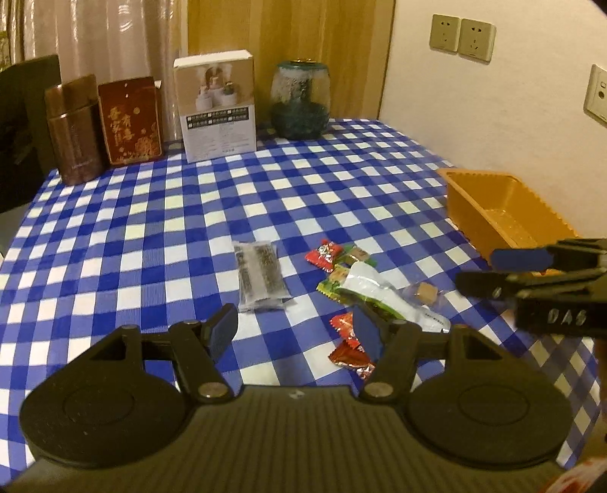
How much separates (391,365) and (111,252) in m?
0.335

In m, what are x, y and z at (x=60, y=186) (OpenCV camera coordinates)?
(-0.456, -0.105, 0.401)

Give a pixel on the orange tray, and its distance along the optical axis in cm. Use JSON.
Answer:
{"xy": [470, 205], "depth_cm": 31.4}

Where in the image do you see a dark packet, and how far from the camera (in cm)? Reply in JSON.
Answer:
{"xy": [262, 277], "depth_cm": 26.3}

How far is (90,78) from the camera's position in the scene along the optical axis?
13.45 inches

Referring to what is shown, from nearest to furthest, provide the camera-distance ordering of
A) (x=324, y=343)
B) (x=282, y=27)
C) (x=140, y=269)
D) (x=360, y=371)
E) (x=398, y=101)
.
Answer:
(x=360, y=371), (x=324, y=343), (x=140, y=269), (x=282, y=27), (x=398, y=101)

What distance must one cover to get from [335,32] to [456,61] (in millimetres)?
287

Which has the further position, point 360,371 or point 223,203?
point 223,203

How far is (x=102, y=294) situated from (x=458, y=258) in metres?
0.421

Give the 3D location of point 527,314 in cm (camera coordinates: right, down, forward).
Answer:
(11.9, 3.8, 10.5)

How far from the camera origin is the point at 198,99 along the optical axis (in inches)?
16.19

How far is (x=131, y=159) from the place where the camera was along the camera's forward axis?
45.2 centimetres

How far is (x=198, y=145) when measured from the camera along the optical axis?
467mm

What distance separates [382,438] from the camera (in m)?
0.044

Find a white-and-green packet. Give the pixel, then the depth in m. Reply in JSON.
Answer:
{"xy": [383, 292], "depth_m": 0.241}

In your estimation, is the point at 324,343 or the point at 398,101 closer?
the point at 324,343

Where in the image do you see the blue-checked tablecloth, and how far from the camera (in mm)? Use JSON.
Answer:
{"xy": [152, 235], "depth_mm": 323}

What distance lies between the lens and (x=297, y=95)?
49.7 cm

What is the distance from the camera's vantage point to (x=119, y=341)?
0.250 ft

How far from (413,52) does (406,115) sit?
0.564 ft

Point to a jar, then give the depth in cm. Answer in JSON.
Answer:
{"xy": [300, 101], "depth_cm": 50.6}

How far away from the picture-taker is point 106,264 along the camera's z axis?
0.910ft
